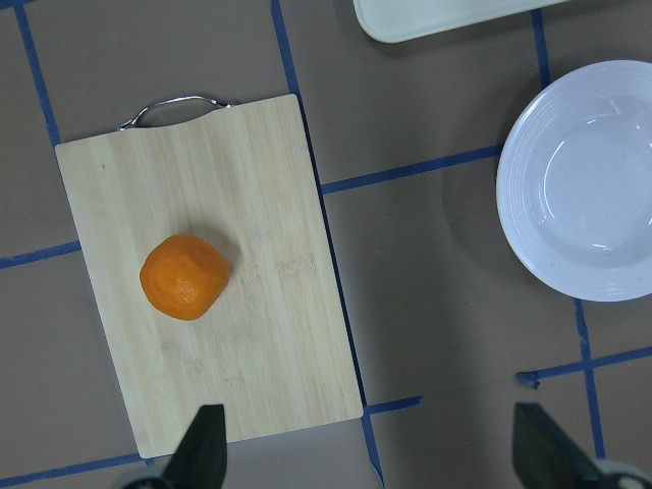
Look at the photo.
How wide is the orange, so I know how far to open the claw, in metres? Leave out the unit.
0.070
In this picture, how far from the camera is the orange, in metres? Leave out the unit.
0.415
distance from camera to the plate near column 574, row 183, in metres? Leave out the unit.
0.466
